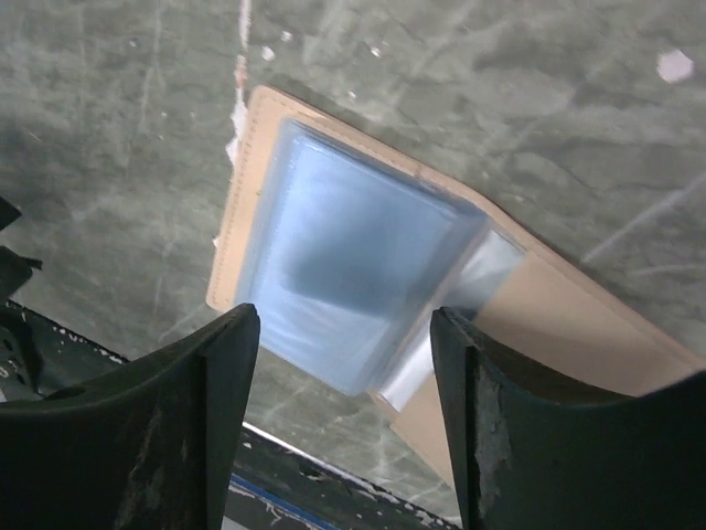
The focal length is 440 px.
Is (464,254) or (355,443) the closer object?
(464,254)

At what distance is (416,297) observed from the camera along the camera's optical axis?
6.05 inches

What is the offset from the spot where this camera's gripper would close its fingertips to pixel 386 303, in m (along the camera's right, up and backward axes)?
(0.012, 0.002, -0.005)

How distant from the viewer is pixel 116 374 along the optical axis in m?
0.088

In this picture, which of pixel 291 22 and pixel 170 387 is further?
pixel 291 22

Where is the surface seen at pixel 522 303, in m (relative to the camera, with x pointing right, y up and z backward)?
(0.054, -0.014, -0.145)

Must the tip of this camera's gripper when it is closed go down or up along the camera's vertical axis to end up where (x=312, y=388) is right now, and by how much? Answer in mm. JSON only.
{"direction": "down", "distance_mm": 45}

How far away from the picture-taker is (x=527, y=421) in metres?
0.066

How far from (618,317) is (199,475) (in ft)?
0.422

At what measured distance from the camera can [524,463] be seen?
0.068 meters

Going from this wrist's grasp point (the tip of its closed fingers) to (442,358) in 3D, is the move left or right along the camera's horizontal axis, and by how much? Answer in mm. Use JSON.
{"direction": "right", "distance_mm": 28}

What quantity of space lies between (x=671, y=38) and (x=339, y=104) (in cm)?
8.8

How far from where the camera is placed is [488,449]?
8.7cm

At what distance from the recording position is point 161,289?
0.704 ft

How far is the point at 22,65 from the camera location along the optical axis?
6.84 inches

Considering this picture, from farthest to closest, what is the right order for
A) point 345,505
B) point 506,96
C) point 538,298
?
point 345,505
point 538,298
point 506,96

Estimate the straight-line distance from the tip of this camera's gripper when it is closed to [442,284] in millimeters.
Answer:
33

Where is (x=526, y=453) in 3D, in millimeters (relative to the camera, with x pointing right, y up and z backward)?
(26, -30, -67)

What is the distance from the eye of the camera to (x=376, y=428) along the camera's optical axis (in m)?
0.211

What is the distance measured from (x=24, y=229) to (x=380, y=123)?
210mm

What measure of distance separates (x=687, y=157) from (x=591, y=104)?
0.028m

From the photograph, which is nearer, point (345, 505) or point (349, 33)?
point (349, 33)

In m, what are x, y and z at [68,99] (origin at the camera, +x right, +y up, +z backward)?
(-0.119, 0.066, -0.174)

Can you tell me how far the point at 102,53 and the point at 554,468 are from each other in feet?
0.620

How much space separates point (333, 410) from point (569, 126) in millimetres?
163

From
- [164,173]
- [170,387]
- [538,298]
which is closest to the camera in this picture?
[170,387]

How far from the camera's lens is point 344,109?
0.450 ft
